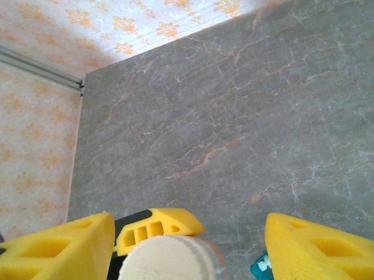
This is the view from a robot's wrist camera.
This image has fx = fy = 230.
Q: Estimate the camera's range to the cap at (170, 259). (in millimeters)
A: 103 mm
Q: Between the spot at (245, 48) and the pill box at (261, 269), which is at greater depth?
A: the spot at (245, 48)
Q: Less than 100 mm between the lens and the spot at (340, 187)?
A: no
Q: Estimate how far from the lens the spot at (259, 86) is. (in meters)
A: 0.402 m
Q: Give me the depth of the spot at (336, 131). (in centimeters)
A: 32.6 cm
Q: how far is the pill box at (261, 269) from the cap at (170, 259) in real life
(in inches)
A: 11.7 in
